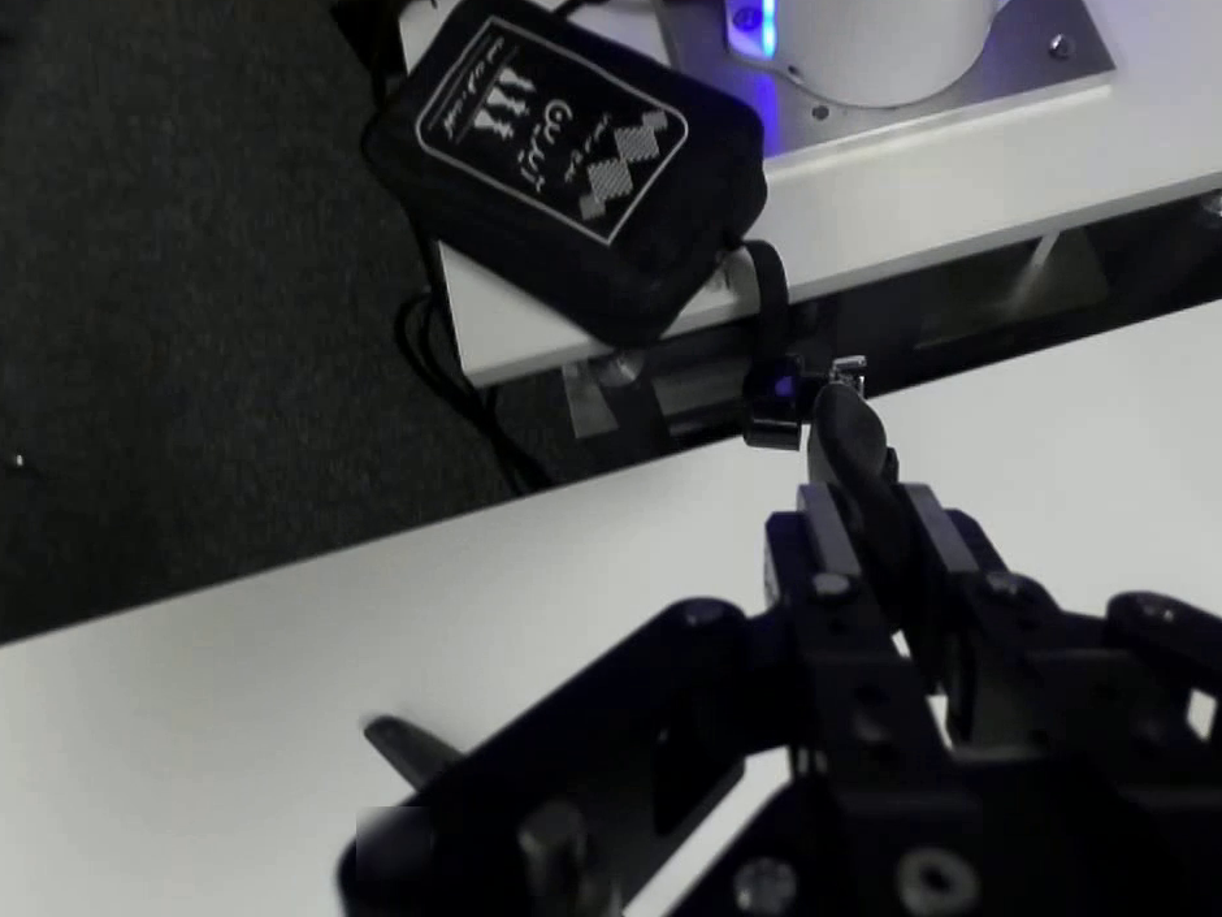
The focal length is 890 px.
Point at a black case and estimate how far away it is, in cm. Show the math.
Pixel: (570, 163)
Edge pixels: (415, 64), (724, 254)
Span in the image = √((724 - 415)² + (254 - 64)²) = 363 px
Actual span ≈ 21.4 cm
Depth = focal length · actual span / span in the image = 890 · 21.4 / 363 = 52.5 cm
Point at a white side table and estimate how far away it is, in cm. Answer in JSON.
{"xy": [1179, 112], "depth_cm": 54.7}
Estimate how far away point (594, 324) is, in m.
0.505
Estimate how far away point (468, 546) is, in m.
0.509
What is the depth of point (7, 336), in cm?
144.3
